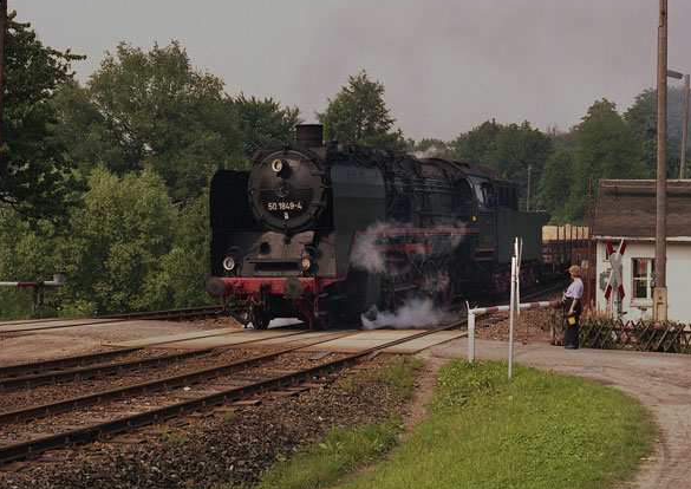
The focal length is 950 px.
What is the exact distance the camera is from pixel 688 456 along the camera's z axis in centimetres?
939

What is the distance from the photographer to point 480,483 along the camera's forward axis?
340 inches

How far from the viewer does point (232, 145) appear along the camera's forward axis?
73.8 m

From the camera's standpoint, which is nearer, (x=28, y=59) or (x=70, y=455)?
(x=70, y=455)

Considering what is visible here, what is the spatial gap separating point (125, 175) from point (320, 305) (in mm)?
31775

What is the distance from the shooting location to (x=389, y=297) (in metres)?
23.2

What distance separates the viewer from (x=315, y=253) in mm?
20911

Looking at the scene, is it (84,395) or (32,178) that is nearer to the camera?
(84,395)

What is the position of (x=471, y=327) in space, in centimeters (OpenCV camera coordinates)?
(210, 138, 1581)

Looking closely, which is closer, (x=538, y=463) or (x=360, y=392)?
(x=538, y=463)

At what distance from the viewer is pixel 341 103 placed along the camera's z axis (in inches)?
2522

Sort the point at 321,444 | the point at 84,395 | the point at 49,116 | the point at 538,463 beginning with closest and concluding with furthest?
the point at 538,463 → the point at 321,444 → the point at 84,395 → the point at 49,116

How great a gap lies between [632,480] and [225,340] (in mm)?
12175

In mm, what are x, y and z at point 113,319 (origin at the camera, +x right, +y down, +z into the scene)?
(-5704, 1843, 23743)

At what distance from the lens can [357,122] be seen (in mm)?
64312

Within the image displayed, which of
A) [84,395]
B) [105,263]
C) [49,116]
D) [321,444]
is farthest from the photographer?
[105,263]

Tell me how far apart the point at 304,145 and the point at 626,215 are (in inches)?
390

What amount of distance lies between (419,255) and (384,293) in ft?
7.19

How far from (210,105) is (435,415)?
58287 mm

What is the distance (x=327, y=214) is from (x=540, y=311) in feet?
35.4

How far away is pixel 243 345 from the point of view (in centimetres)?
1884

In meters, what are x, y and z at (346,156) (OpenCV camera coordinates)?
(0.03, -2.04, 22.03)

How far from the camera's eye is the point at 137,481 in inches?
371
